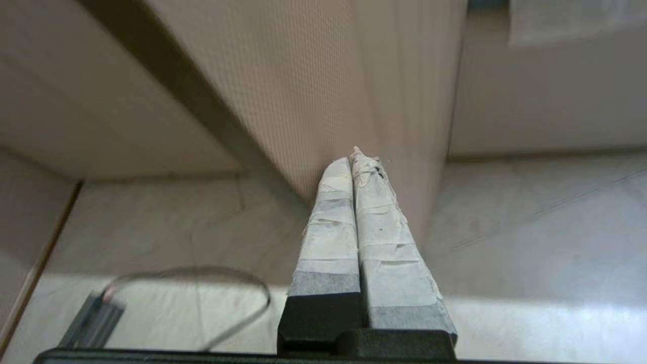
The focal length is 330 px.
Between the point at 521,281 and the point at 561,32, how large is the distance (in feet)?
1.705

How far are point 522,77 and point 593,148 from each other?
0.355 meters

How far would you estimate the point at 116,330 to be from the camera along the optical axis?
3.065 feet

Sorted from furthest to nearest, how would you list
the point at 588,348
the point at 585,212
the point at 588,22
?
the point at 585,212, the point at 588,348, the point at 588,22

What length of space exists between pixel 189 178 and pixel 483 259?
944 mm

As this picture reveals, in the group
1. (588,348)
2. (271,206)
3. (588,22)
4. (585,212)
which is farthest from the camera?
(271,206)

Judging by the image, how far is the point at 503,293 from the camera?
73.0 cm

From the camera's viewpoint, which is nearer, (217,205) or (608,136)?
(608,136)

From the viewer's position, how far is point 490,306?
0.726m

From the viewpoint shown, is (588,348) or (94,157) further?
(94,157)

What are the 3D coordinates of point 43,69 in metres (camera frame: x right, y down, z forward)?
(-0.570, -0.234, 0.656)

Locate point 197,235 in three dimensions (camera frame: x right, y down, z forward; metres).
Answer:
(-0.397, 0.161, 1.018)

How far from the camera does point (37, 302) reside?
41.44 inches

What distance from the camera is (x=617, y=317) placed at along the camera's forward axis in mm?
665

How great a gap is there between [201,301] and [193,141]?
445 mm

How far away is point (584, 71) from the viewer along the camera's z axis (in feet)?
1.865

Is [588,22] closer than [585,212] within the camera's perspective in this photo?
Yes

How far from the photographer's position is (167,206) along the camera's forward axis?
1.107 meters

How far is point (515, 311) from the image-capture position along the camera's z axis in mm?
711

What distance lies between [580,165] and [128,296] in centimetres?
131.5

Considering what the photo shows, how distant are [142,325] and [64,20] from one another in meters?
0.784

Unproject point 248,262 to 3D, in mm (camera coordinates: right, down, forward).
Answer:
(-216, 222, 927)

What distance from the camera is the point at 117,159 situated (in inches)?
40.47
